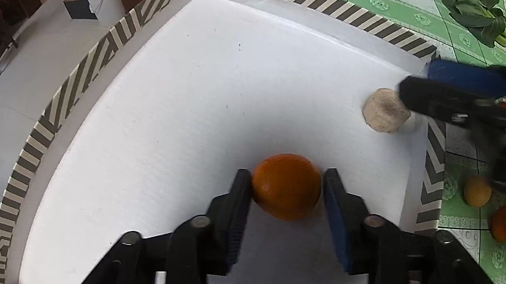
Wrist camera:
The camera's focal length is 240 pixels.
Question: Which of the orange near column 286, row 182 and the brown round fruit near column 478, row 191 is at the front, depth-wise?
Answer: the orange

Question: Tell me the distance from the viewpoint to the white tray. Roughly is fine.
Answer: 16 centimetres

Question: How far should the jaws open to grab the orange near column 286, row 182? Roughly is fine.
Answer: 3 centimetres

